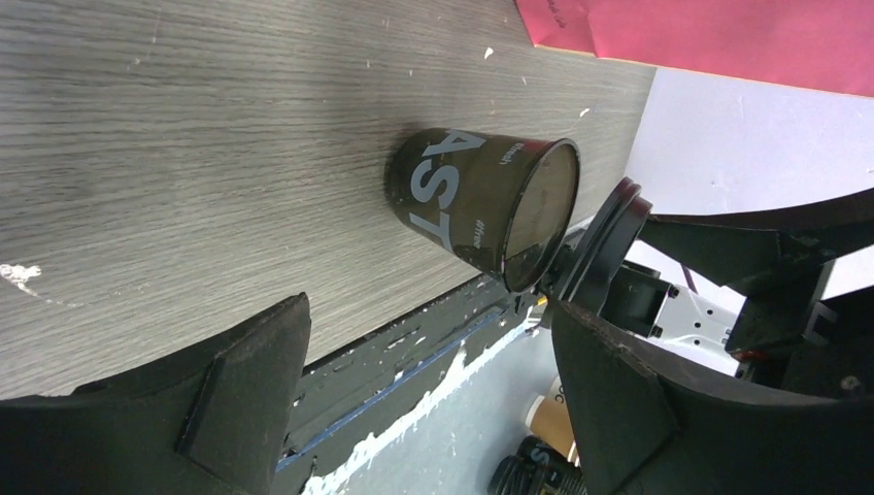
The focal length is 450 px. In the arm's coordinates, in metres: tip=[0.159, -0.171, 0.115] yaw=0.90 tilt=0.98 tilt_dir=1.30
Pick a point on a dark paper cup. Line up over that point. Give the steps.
Dark paper cup: pixel (480, 188)
Where the gripper would land: (246, 218)
Gap right in the picture ≈ 0.083 m
Gap up in the picture ≈ 0.005 m
Picture right, in the arm's axes = (cos(yaw), sin(yaw)) = (cos(0.90), sin(0.90)) = (0.622, 0.783)
Picture up, in the arm's axes = (-sin(yaw), cos(yaw)) = (-0.783, 0.622)
Move = gap right × picture right + gap up × picture up = 0.083 × (0.622, 0.783) + 0.005 × (-0.783, 0.622) = (0.048, 0.068) m
New position = tip + move = (0.159, -0.171) + (0.048, 0.068) = (0.207, -0.103) m
Distance to move = √(0.048² + 0.068²) = 0.083 m
Already lined up (within 0.02 m)? 0.083 ≥ 0.02, so no
